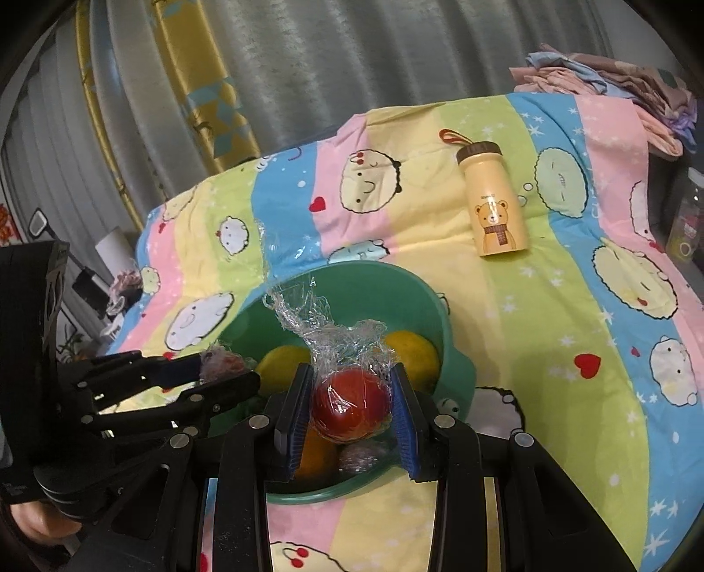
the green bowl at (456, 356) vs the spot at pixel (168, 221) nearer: the green bowl at (456, 356)
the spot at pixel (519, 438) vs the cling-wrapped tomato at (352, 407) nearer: the spot at pixel (519, 438)
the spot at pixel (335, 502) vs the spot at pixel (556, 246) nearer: the spot at pixel (335, 502)
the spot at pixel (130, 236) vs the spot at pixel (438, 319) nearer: the spot at pixel (438, 319)
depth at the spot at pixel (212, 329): 0.39 m
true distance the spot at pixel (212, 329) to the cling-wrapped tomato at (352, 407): 0.37 m
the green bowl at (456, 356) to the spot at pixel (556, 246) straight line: 0.28 m
